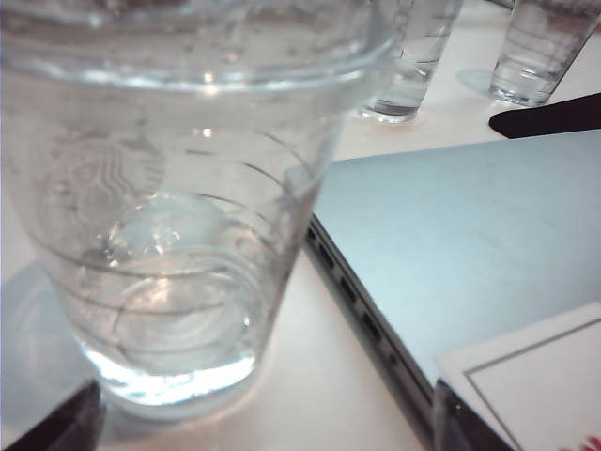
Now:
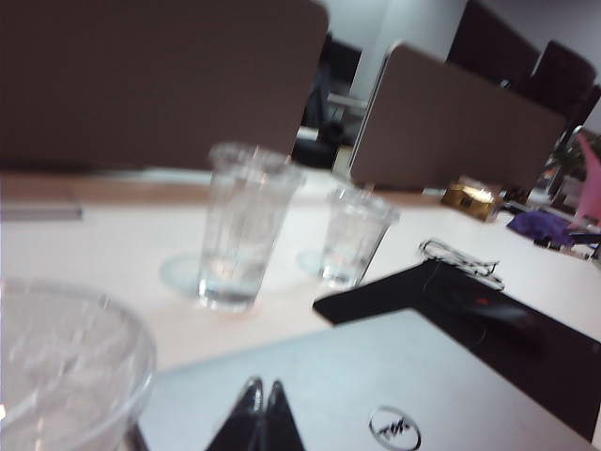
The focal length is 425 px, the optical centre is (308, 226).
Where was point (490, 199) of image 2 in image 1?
out of view
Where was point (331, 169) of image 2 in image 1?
out of view
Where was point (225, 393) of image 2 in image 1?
[407, 188]
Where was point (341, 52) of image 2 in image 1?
out of view
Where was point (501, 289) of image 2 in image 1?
out of view
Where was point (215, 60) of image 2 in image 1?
out of view
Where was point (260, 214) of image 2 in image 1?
out of view
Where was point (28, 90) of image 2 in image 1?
out of view
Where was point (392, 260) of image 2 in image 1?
[581, 83]
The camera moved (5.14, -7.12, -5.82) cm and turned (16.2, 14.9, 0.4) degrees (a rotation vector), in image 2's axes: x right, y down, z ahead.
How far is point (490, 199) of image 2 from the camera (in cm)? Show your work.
In image 1: out of view, so can't triangulate
Depth ≈ 119.1 cm
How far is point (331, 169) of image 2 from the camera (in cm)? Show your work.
In image 1: out of view, so can't triangulate
Depth ≈ 122.8 cm
